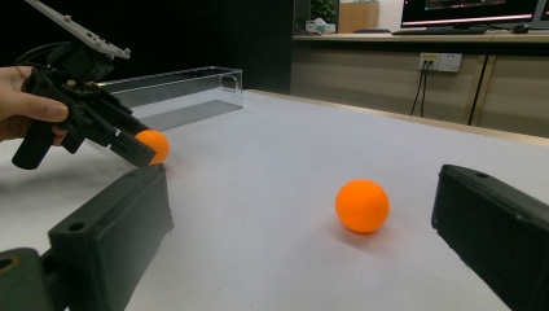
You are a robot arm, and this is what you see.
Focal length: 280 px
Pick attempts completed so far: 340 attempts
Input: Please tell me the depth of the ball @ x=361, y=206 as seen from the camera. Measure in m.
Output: 0.196
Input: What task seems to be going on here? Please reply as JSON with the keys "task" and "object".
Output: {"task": "picking up with grippers", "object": "orange balls"}
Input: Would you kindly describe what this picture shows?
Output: A white table holds two orange balls and a clear box, with a hand-held black gripper at one of the balls on the left and another gripper's dark jaws in the foreground.
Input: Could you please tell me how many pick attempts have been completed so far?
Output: 340 attempts
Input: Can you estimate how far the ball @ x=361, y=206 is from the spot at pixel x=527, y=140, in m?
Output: 0.377
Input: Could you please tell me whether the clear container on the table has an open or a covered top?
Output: Open top
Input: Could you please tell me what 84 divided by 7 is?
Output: 12
